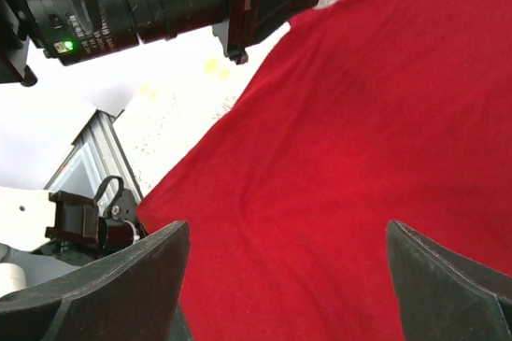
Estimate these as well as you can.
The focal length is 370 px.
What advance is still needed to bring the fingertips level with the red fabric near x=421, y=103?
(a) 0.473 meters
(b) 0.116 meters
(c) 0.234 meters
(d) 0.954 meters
c
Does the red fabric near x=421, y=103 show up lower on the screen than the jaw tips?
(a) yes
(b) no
b
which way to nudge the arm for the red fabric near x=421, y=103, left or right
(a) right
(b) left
a
